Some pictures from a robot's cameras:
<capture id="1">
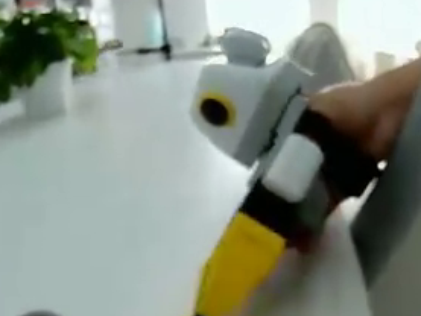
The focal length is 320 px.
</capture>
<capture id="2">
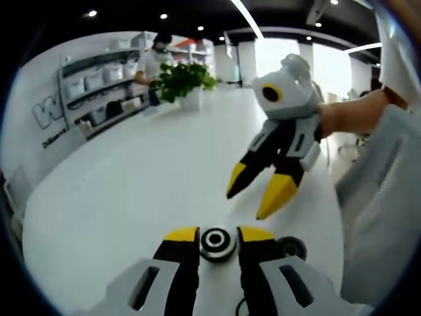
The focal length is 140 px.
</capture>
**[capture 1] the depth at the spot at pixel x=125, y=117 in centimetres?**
59.4 centimeters

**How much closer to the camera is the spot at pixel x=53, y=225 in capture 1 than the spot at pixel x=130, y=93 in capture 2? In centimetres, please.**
191.1 centimeters

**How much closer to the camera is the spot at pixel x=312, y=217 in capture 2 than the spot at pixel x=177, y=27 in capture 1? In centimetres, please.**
485.1 centimeters

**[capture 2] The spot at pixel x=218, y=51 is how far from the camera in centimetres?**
387.5 centimeters

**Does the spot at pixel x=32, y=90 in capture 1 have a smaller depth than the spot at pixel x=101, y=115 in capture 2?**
yes

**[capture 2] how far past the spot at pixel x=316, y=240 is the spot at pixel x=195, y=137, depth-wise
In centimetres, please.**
28.5 centimeters

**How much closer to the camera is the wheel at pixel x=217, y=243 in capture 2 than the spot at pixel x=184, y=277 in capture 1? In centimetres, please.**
6.0 centimeters

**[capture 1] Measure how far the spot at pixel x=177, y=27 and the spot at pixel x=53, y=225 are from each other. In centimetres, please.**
524.6 centimeters

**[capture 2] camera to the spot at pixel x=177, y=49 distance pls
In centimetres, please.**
222.4 centimeters

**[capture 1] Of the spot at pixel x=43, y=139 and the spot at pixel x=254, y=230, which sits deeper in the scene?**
the spot at pixel x=43, y=139

